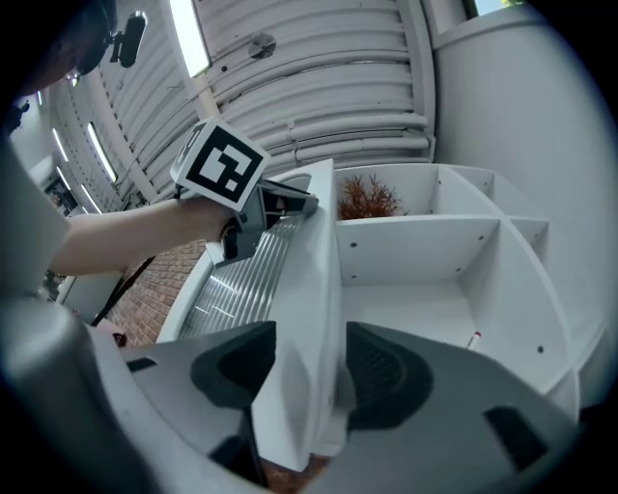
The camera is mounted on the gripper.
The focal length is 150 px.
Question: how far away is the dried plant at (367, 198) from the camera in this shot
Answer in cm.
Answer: 39.5 cm

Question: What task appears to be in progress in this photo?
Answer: Handling a white cabinet door

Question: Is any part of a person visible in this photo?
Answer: Yes, a person's arm is visible on the left side.

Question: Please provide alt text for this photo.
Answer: A fisheye view from a gripper shows white furniture beneath a corrugated ceiling, with a person's arm reaching in from the left.

